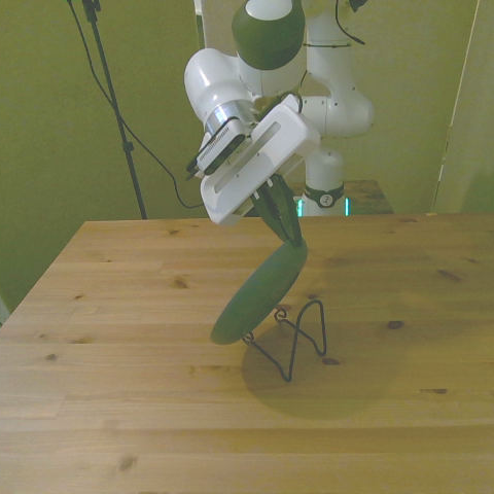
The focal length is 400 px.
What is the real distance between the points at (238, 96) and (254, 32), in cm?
8.8
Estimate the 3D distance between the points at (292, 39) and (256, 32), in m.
0.048
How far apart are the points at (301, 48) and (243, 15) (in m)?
0.089
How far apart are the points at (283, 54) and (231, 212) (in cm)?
22.6
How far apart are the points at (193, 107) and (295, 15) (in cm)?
19.2
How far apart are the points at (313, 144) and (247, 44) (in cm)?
15.7
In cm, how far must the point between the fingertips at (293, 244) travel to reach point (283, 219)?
3.5
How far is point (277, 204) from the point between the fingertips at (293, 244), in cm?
5.8
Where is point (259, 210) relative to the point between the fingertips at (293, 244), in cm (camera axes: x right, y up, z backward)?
-4.5, 4.7, -2.4
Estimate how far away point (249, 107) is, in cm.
56.8
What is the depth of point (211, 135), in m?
0.568
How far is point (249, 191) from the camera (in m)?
0.557
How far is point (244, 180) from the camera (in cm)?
55.8
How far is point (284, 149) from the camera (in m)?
0.515
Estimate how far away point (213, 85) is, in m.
0.576
